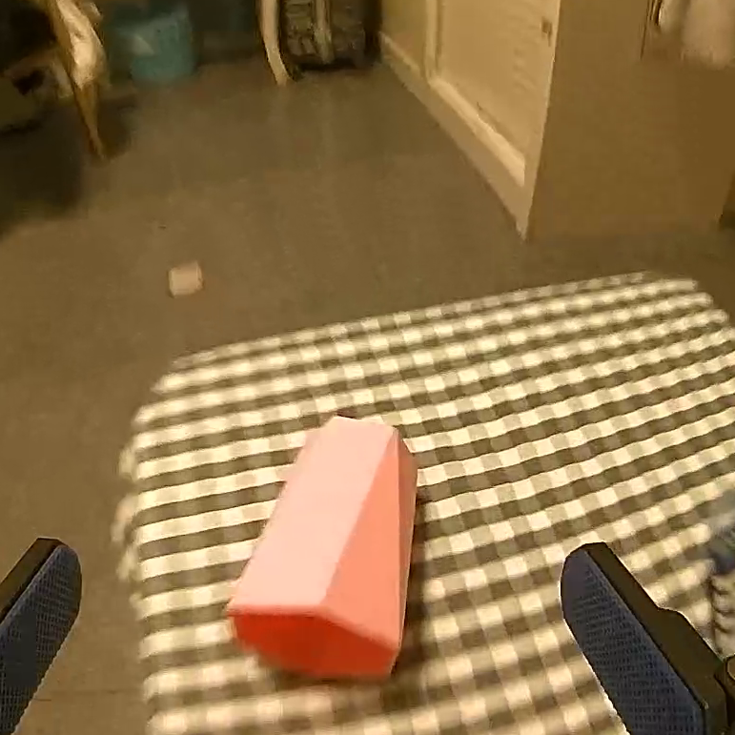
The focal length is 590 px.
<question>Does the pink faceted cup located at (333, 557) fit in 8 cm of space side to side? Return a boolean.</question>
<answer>true</answer>
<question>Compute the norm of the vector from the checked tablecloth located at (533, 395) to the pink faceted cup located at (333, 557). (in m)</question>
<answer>I'd say 0.167 m.</answer>
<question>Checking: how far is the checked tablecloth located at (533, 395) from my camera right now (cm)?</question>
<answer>The depth is 30.5 cm.</answer>
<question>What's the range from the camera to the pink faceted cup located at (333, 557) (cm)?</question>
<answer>Looks like 19.2 cm.</answer>
